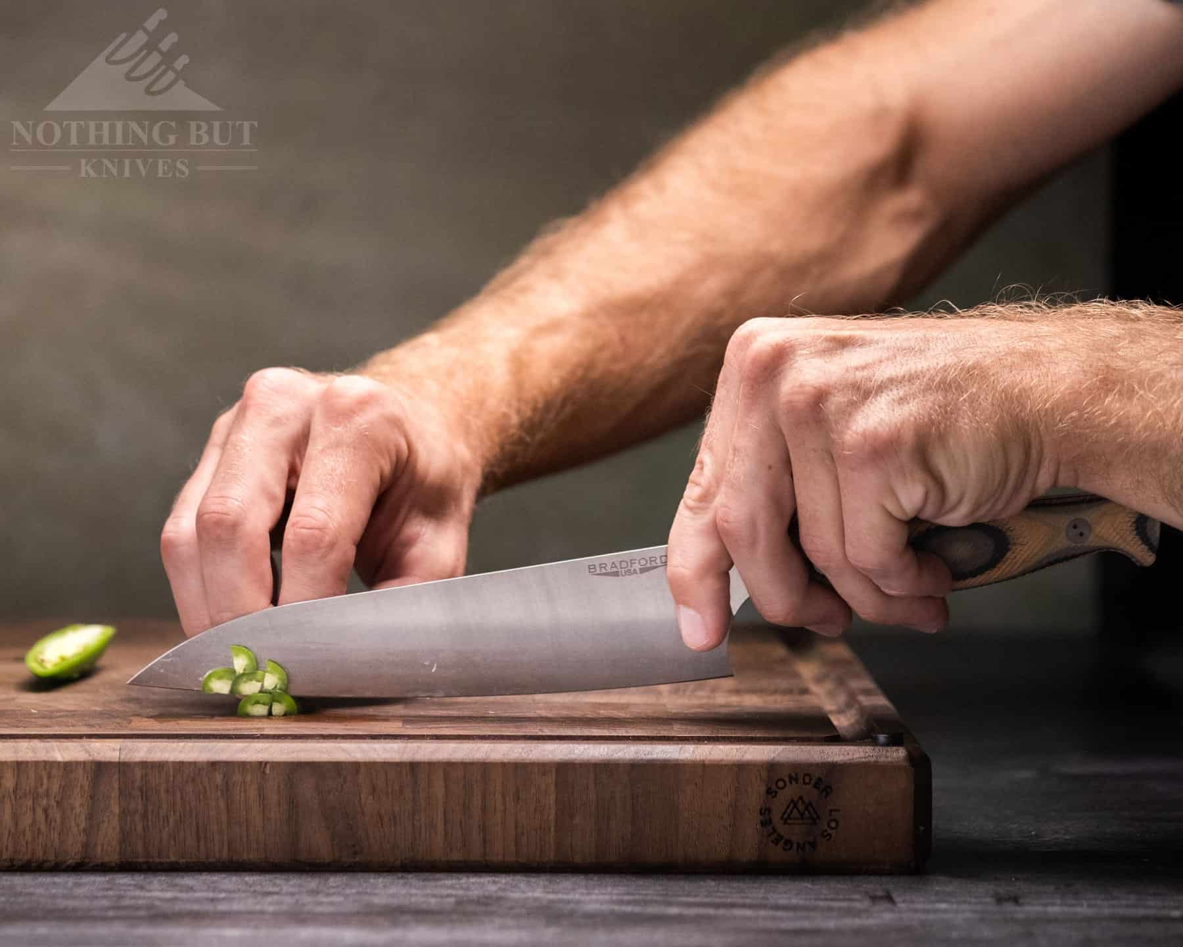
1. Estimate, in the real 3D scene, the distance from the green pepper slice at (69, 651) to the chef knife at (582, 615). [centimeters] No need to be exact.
19 centimeters
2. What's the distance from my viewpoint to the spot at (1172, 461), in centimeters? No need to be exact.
53 centimeters
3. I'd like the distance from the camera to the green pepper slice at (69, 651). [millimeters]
668 millimeters
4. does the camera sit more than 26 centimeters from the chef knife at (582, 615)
yes
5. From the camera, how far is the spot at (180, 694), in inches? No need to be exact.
25 inches
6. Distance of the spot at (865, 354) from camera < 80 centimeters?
yes
